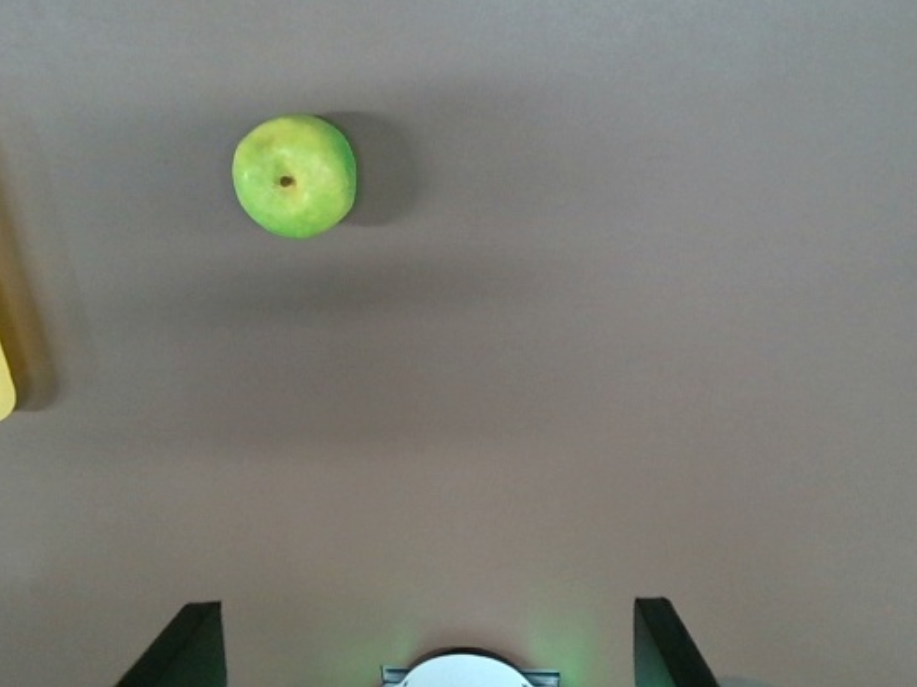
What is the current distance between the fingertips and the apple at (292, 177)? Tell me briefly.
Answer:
The distance separating the apple at (292, 177) from the fingertips is 34.4 cm.
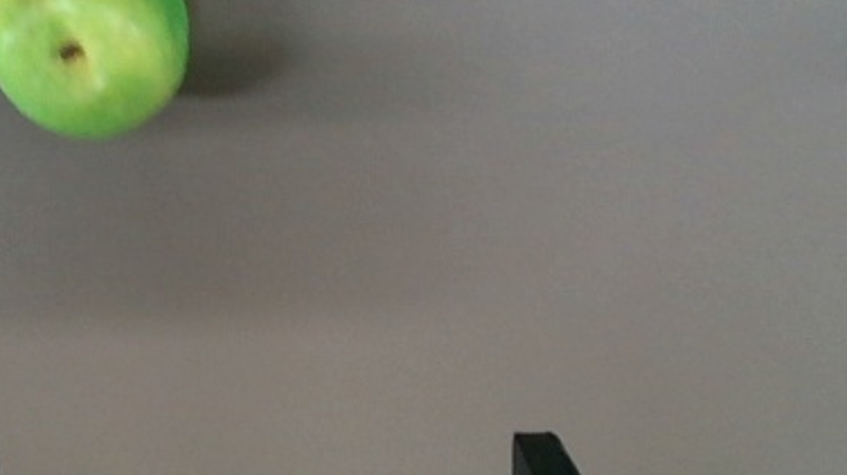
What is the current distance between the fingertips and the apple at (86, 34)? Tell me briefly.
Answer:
The distance separating the apple at (86, 34) from the fingertips is 20.8 cm.
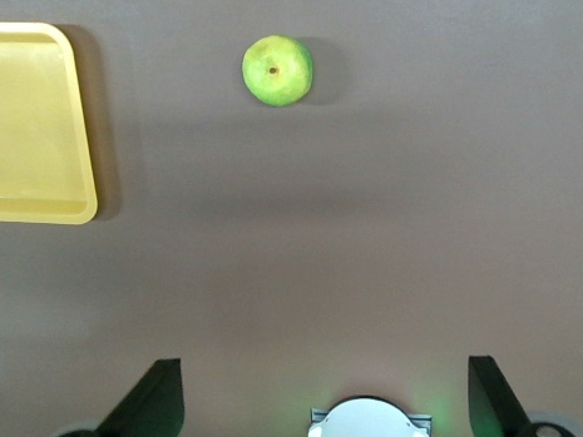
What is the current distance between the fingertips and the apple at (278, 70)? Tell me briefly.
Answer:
The distance separating the apple at (278, 70) from the fingertips is 42.1 cm.
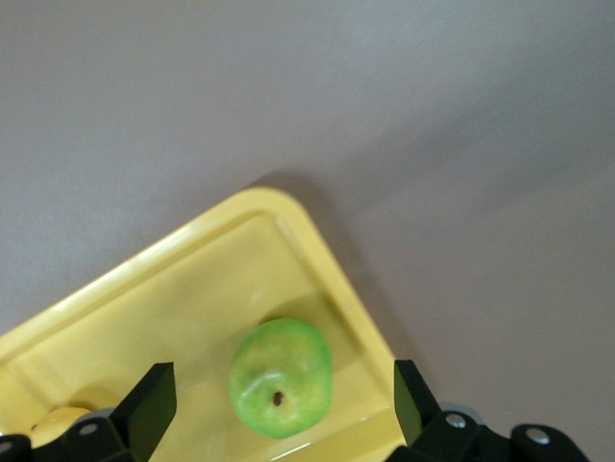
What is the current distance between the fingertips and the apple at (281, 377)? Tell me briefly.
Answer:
The distance separating the apple at (281, 377) from the fingertips is 9.8 cm.
